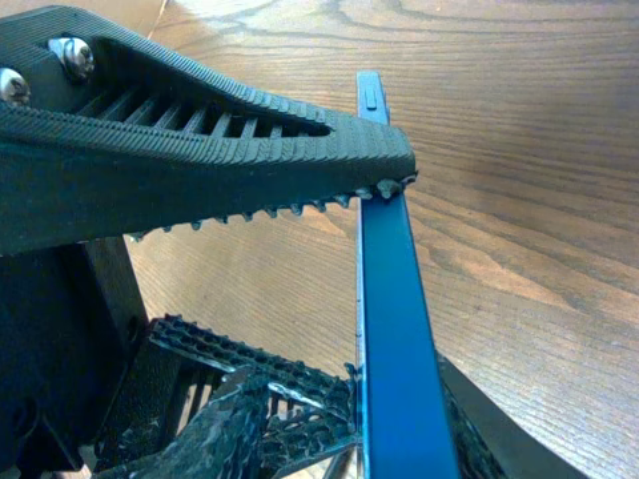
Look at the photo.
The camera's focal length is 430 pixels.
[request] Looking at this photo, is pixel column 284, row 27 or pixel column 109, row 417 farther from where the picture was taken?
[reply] pixel column 284, row 27
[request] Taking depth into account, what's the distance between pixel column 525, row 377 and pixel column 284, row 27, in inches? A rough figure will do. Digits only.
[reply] 19
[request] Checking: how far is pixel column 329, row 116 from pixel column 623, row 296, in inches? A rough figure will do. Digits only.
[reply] 9
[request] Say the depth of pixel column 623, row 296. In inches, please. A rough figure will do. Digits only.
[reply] 9
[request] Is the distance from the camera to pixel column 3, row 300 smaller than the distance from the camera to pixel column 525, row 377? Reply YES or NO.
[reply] YES.
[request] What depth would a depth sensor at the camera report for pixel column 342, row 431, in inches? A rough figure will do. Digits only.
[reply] 5
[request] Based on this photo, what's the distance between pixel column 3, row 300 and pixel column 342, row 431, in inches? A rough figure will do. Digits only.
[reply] 3
